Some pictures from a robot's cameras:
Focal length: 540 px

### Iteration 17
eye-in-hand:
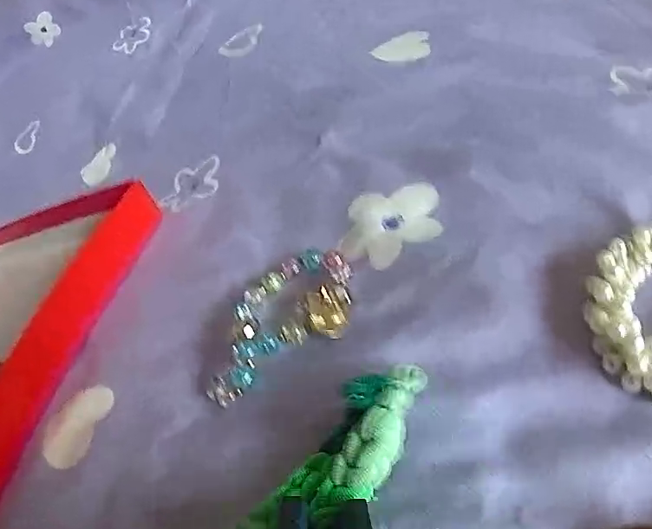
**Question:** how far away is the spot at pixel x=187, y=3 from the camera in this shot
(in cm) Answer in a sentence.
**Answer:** The depth is 44.5 cm.


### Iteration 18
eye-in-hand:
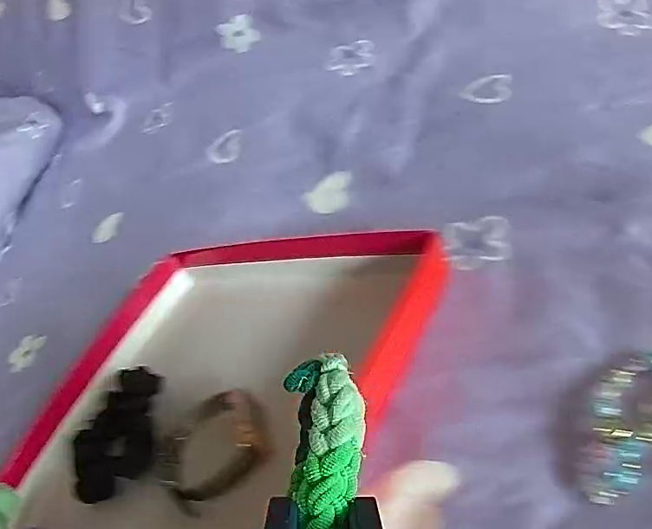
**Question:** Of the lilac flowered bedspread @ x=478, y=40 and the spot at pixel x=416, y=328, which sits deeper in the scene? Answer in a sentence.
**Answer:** The lilac flowered bedspread @ x=478, y=40 is deeper.

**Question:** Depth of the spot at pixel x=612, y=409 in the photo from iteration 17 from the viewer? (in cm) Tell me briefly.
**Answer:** Roughly 12.1 cm.

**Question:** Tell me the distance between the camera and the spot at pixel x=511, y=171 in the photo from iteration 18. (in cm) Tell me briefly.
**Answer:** 31.4 cm, roughly.


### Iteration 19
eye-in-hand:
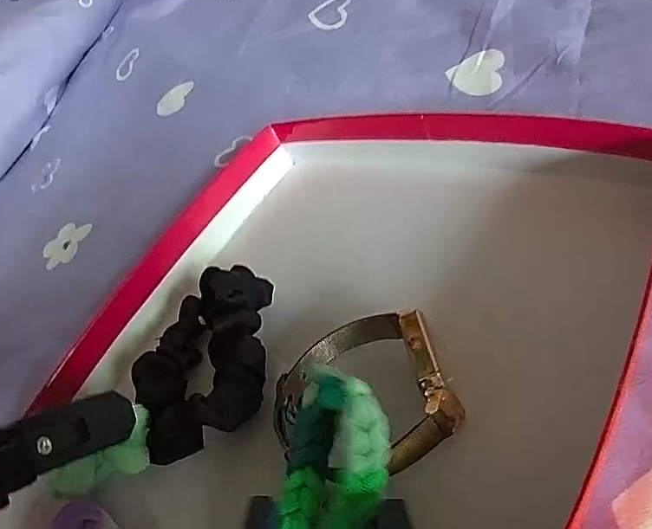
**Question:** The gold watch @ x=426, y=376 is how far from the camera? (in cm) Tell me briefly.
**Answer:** 14.4 cm from the camera.

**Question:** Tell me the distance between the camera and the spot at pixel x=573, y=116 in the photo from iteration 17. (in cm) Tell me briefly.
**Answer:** Roughly 20.5 cm from the viewpoint.

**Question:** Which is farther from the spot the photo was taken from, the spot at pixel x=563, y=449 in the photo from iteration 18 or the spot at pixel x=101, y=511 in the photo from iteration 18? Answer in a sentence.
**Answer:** I'd go with the spot at pixel x=101, y=511 in the photo from iteration 18.

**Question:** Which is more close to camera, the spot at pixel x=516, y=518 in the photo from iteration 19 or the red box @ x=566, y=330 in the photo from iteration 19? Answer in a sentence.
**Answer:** Pretty sure it's the spot at pixel x=516, y=518 in the photo from iteration 19.

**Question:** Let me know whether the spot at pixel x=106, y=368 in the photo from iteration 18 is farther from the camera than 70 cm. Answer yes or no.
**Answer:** No.

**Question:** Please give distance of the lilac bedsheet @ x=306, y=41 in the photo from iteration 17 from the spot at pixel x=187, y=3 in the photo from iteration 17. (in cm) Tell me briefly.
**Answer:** Around 17.4 cm, point to point.

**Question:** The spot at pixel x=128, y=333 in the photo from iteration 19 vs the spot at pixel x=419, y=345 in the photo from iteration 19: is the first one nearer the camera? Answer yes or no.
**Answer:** No.

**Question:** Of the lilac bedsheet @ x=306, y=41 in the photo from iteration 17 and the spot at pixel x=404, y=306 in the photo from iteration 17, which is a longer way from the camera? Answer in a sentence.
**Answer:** The lilac bedsheet @ x=306, y=41 in the photo from iteration 17 sits farther back.

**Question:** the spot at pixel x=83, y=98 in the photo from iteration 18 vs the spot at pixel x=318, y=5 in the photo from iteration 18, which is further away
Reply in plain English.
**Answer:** Looks like the spot at pixel x=83, y=98 in the photo from iteration 18.

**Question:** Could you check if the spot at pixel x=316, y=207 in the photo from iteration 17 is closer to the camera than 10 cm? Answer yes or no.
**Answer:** No.

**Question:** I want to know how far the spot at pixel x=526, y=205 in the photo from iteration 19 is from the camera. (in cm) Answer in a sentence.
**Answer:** That's 20.7 cm.

